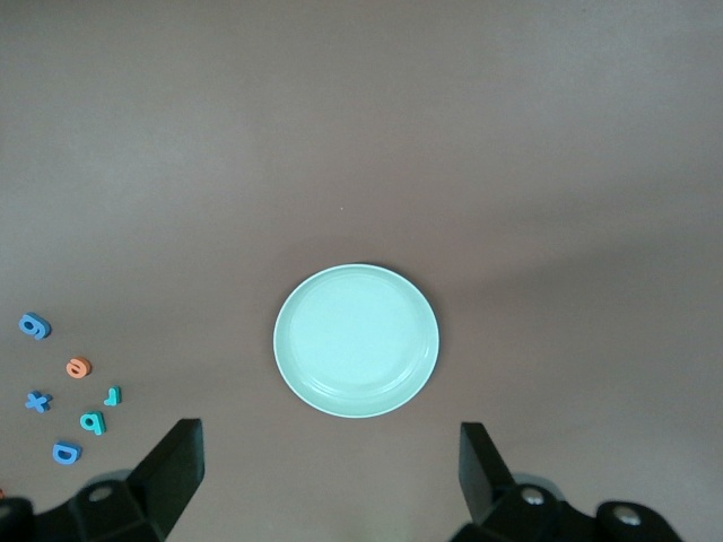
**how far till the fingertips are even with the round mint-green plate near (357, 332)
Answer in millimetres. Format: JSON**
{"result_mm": 374}

